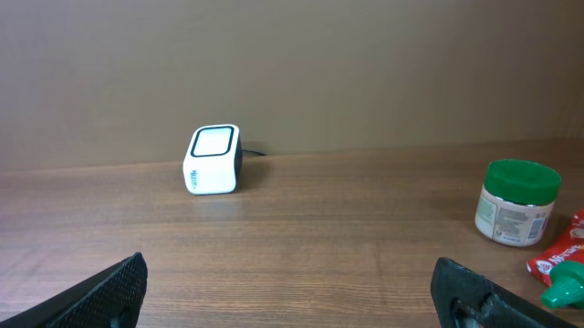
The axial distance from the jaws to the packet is 17.5cm.
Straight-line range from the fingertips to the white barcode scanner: 42.6cm.
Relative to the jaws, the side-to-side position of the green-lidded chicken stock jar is 25.2cm right.
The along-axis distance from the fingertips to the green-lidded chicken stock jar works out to 21.1cm.
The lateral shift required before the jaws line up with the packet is 29.3cm right.
